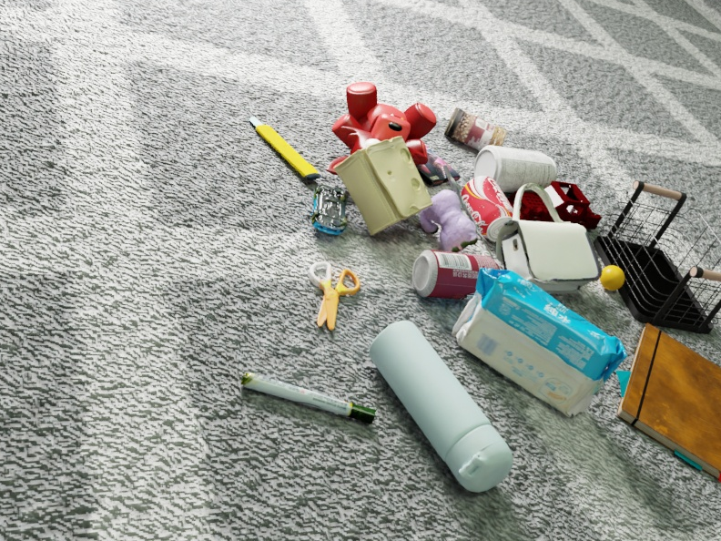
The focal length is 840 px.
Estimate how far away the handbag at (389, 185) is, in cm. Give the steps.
Opposite edges: (366, 146), (403, 220)
Actual size across the line of sight ≈ 11.8 cm
Apparent size = √((403 − 366)² + (220 − 146)²) = 83 px
Depth = focal length × actual size / apparent size = 840 × 11.8 / 83 = 119.4 cm
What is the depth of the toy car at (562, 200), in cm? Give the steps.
Opposite edges: (521, 204), (601, 217)
Actual size across the line of sight ≈ 14.1 cm
Apparent size = √((601 − 521)² + (217 − 204)²) = 81 px
Depth = focal length × actual size / apparent size = 840 × 14.1 / 81 = 146.2 cm
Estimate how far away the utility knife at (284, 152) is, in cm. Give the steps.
Opposite edges: (250, 117), (316, 179)
Actual size across the line of sight ≈ 13.7 cm
Apparent size = √((316 − 250)² + (179 − 117)²) = 91 px
Depth = focal length × actual size / apparent size = 840 × 13.7 / 91 = 126.5 cm
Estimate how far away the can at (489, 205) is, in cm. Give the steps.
Opposite edges: (462, 188), (496, 239)
Actual size across the line of sight ≈ 9.7 cm
Apparent size = √((496 − 462)² + (239 − 188)²) = 61 px
Depth = focal length × actual size / apparent size = 840 × 9.7 / 61 = 133.6 cm
